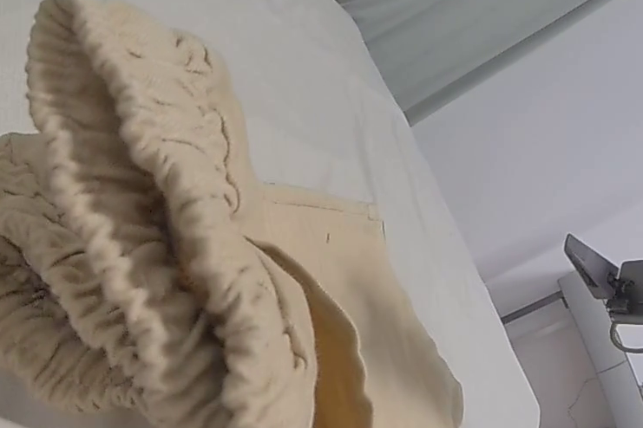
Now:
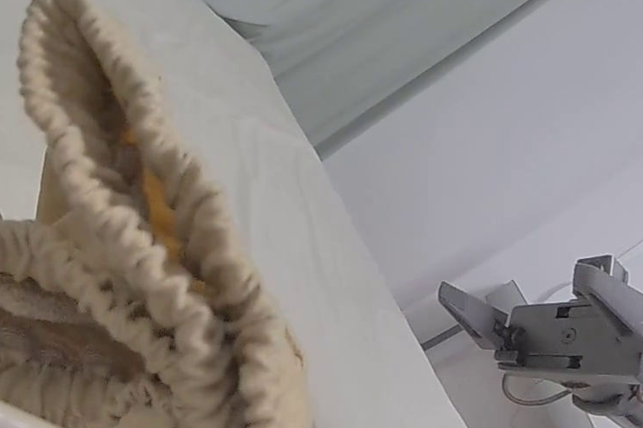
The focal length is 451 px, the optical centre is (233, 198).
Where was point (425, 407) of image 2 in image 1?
[505, 372]
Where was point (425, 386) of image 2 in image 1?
[505, 353]
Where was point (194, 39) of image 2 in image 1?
out of view
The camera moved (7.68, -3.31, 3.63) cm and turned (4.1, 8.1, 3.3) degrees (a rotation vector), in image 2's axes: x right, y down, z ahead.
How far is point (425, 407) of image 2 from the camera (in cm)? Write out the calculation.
Match in image 1: (505, 372)
Lens distortion: too large to triangulate
Estimated depth ≈ 80.2 cm
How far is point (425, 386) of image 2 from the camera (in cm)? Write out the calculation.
Match in image 1: (505, 353)
Lens distortion: too large to triangulate
Estimated depth ≈ 88.7 cm
